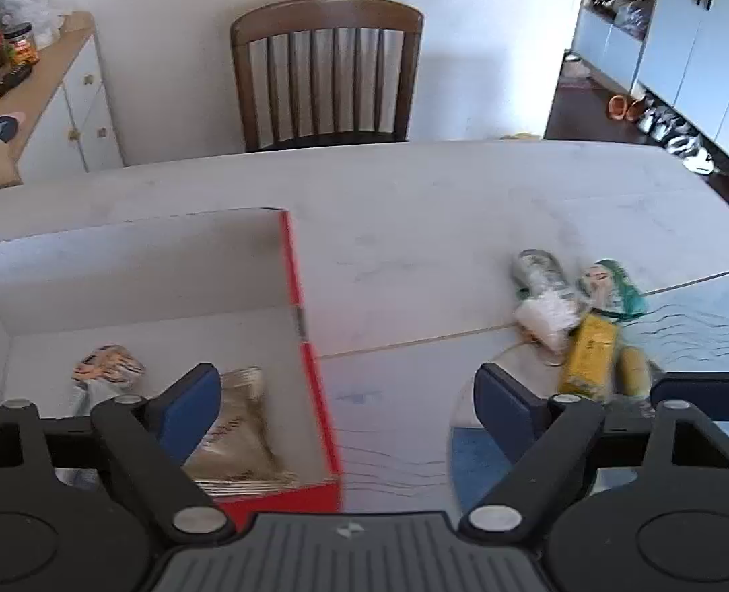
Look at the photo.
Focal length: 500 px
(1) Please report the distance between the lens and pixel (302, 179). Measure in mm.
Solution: Somewhere near 570 millimetres.
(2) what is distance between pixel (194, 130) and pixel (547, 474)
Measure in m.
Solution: ~1.319 metres
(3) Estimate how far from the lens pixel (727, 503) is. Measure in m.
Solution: It's roughly 0.054 metres from the lens.
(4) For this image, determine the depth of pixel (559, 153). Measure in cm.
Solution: Approximately 64.6 centimetres.
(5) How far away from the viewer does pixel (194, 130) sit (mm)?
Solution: Roughly 1215 millimetres from the viewpoint.
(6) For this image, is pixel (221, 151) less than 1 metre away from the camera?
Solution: no
